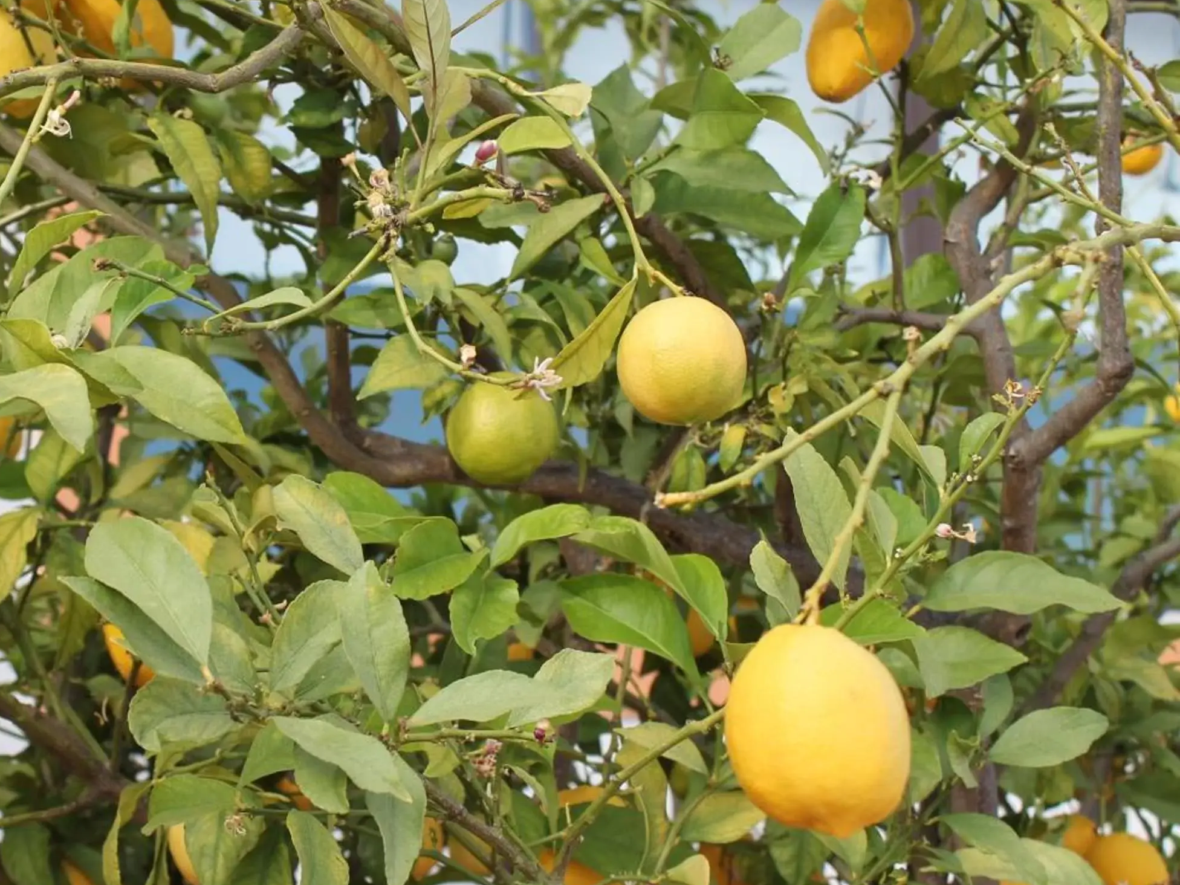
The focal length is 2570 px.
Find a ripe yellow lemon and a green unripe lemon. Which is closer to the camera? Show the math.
Ripe yellow lemon: pixel (818, 730), depth: about 99.3 cm
Green unripe lemon: pixel (500, 433), depth: about 130.7 cm
Comparison: 99.3 < 130.7
Closer to the camera: ripe yellow lemon
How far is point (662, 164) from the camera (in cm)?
137.7
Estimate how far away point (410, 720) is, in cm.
105.4
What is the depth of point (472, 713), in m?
1.031
